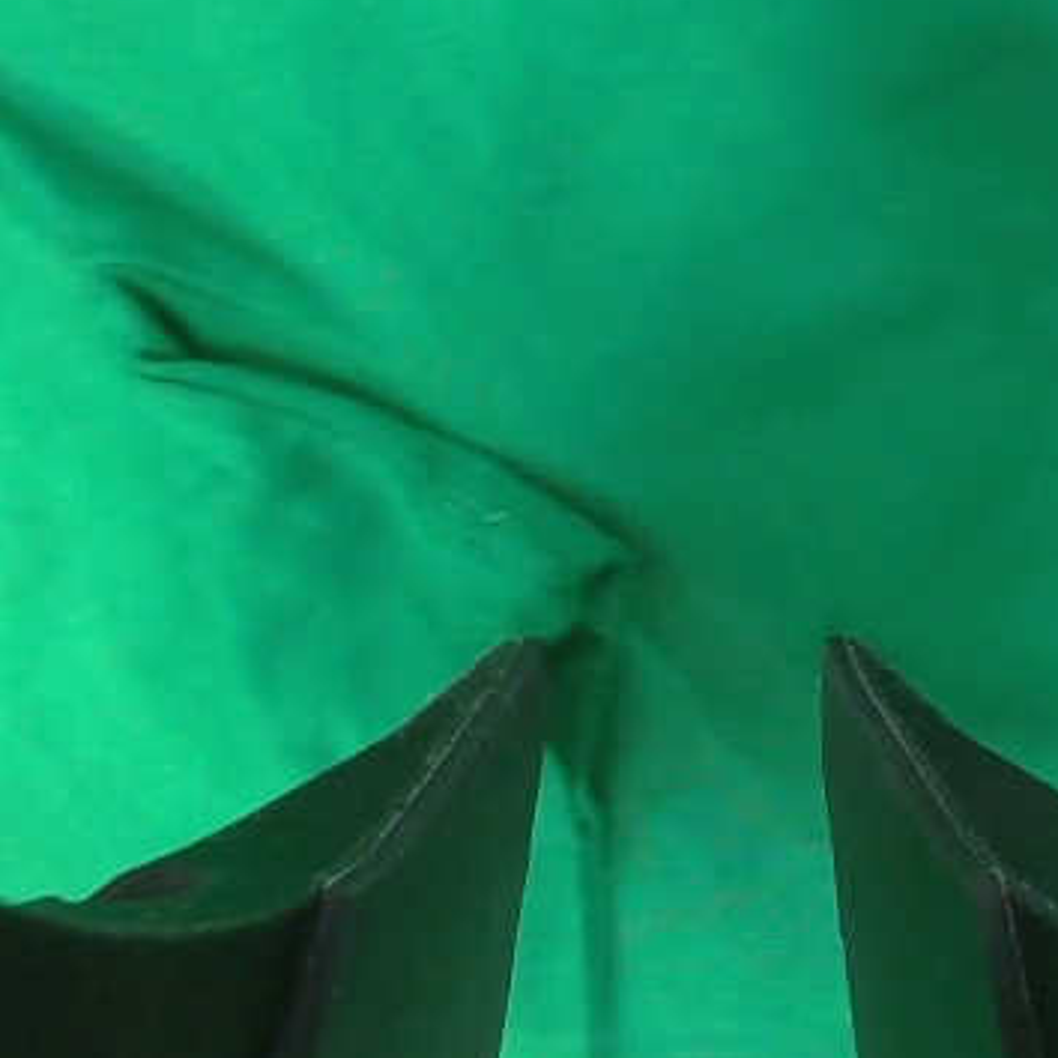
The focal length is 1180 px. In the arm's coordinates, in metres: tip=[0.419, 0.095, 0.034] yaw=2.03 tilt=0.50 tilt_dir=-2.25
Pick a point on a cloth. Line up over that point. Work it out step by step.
Cloth: pixel (342, 234)
Spot straight below the gripper: (711, 599)
Error right in the picture ≈ -0.050 m
Error up in the picture ≈ 0.049 m
Picture right, in the arm's axes = (cos(yaw), sin(yaw)) = (cos(2.03), sin(2.03)) = (-0.443, 0.896)
Picture up, in the arm's axes = (-sin(yaw), cos(yaw)) = (-0.896, -0.443)
Move = error right × picture right + error up × picture up = -0.050 × (-0.443, 0.896) + 0.049 × (-0.896, -0.443) = (-0.022, -0.067) m
Target = tip + move = (0.419, 0.095) + (-0.022, -0.067) = (0.397, 0.028) m
Distance to move = √((-0.022)² + (-0.067)²) = 0.071 m
Lined up to begin with (within 0.02 m)? 0.071 ≥ 0.02, so no
